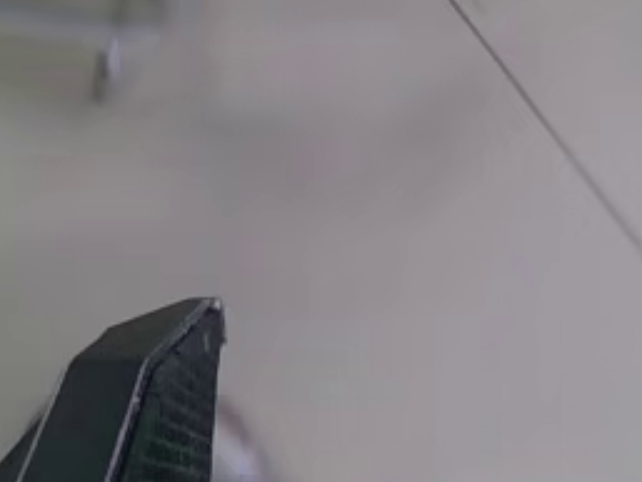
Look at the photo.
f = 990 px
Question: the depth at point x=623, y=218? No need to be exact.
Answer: approx. 312 millimetres

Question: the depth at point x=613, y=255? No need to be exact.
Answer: approx. 299 millimetres

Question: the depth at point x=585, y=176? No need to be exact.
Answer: approx. 318 millimetres

